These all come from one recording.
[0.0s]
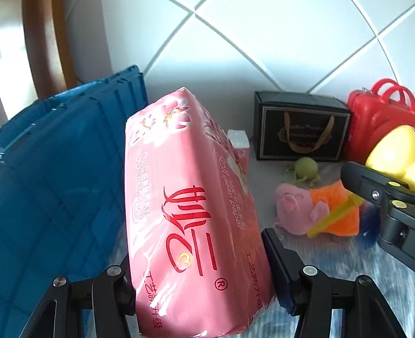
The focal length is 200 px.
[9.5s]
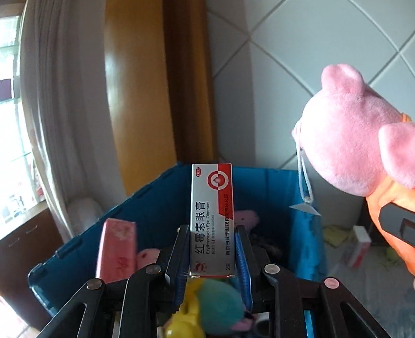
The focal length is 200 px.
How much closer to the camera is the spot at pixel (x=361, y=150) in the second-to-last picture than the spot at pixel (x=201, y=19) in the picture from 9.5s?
0.080m
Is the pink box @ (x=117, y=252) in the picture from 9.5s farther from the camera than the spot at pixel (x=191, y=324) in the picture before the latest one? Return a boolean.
true
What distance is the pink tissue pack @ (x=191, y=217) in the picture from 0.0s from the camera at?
approximately 0.066m
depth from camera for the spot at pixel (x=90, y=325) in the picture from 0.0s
approximately 0.227m
